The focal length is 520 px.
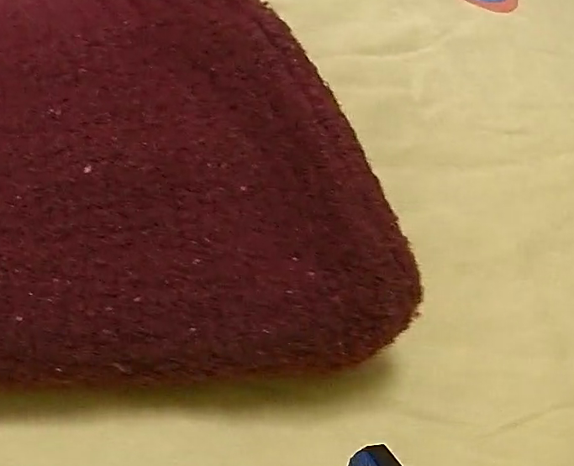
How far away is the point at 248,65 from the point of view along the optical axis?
0.649 ft

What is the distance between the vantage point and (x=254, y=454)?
0.484ft

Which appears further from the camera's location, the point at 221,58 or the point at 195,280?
the point at 221,58

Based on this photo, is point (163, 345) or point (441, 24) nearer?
point (163, 345)

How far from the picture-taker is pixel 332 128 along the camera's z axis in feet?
0.593

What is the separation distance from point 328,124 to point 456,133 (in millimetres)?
91

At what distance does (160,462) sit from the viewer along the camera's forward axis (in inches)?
5.51

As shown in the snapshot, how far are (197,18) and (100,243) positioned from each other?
0.367 ft

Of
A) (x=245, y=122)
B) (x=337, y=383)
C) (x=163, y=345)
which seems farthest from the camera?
(x=245, y=122)

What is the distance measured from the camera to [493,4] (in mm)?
333

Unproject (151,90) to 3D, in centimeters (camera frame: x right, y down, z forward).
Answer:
(-5.0, -5.6, 19.1)

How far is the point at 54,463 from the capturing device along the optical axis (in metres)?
0.132

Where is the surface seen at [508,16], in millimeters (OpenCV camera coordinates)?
(168, -155, 329)

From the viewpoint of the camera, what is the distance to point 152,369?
0.142m

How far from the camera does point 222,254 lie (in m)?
0.162

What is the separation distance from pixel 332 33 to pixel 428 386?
0.180 m

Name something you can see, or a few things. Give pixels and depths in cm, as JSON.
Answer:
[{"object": "yellow bedspread", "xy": [523, 313], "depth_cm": 19.7}]

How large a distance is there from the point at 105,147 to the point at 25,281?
58mm
